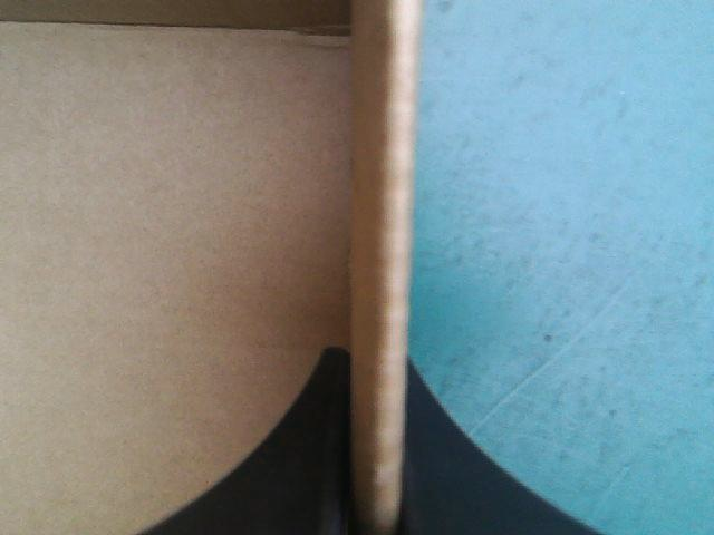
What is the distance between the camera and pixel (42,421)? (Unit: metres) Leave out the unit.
0.172
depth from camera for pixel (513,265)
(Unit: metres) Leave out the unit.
0.169
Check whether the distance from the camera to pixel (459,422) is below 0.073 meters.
No.
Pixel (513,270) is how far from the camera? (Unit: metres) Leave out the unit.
0.169
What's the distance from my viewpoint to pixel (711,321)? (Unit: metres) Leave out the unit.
0.169
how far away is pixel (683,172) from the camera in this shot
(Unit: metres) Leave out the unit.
0.165
